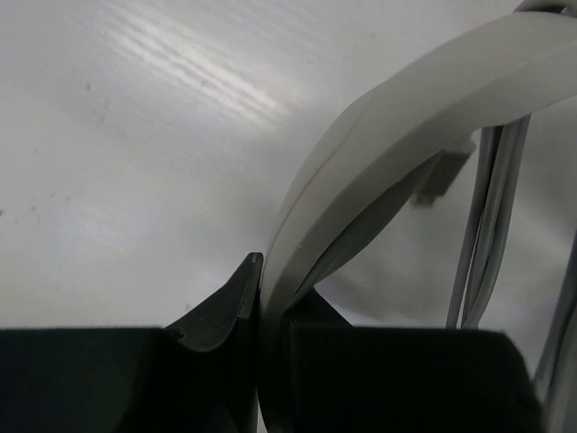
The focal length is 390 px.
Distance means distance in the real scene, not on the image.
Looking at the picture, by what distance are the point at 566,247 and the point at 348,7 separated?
18.1cm

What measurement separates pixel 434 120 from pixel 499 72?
0.013m

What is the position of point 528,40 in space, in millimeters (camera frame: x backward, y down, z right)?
(-70, -32, 44)

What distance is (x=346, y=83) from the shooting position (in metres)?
0.199

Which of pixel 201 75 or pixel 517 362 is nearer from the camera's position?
pixel 517 362

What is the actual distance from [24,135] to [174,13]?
10.2 cm

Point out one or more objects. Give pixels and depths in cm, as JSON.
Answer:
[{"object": "headband", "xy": [369, 151], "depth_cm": 7.9}]

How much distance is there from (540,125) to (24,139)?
27.6 cm

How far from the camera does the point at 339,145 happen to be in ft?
0.285

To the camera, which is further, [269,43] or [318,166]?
[269,43]

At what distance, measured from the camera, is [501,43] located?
0.073 meters

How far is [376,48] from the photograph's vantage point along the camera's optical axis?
7.71 inches

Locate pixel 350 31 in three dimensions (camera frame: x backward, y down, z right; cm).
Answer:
(-19.4, -9.3, 3.1)

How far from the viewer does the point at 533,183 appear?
0.210 m

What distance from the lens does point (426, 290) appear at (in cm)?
22.2

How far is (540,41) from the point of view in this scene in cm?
6.9

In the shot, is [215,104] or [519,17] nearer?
[519,17]

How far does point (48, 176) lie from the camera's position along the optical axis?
0.207 m
